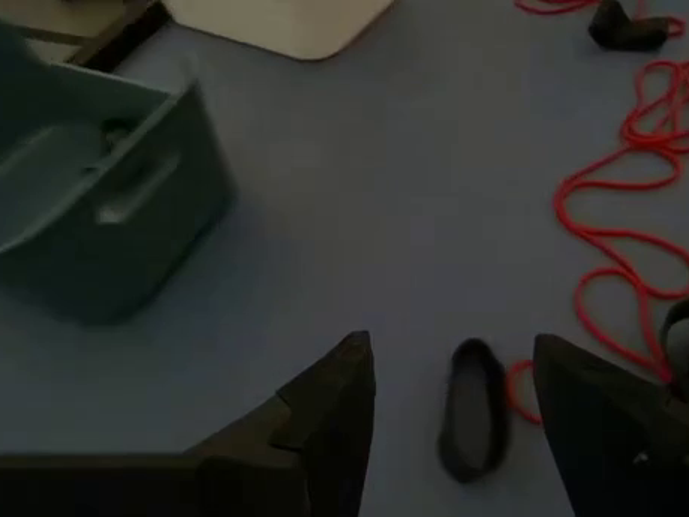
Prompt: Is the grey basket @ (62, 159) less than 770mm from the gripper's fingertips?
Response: Yes.

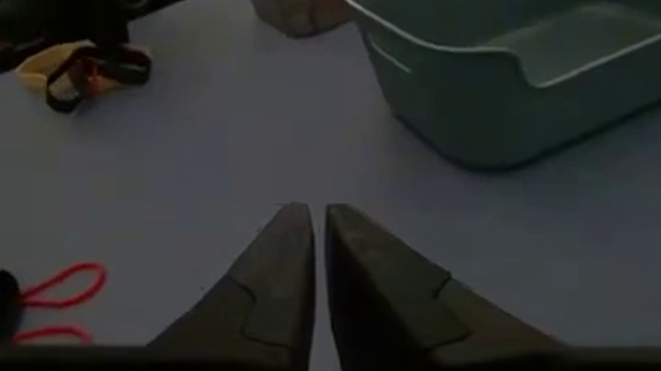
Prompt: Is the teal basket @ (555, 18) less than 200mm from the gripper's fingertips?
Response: No.

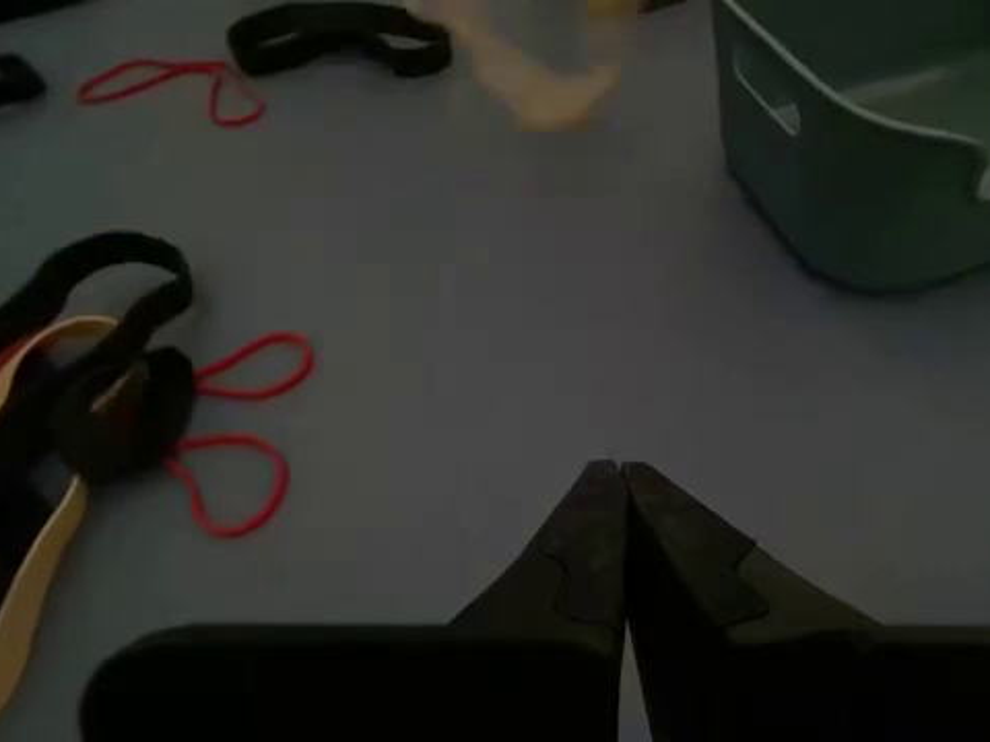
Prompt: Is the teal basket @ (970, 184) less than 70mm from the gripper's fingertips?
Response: No.

